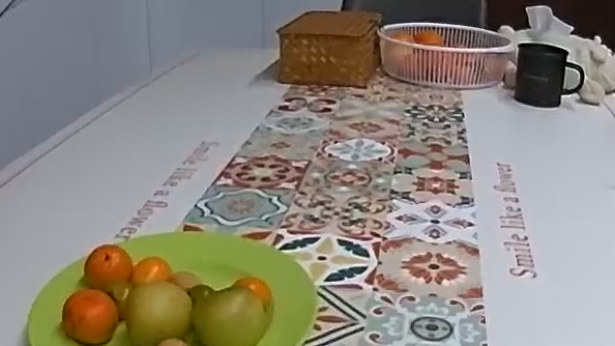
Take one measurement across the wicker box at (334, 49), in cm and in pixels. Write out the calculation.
Physical size ≈ 17.1 cm
Endpoints: (280, 49), (377, 49)
Apparent size = 377 − 280 = 97 px
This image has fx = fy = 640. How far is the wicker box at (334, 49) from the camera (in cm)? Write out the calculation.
Depth = focal length × physical size ÷ apparent size = 640 × 17.1 ÷ 97 = 112.8 cm
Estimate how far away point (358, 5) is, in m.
1.530
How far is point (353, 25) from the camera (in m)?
1.139
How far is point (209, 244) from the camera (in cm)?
55.8
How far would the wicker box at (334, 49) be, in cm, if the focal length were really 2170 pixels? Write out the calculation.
Depth = focal length × physical size ÷ apparent size = 2170 × 17.1 ÷ 97 = 382.5 cm
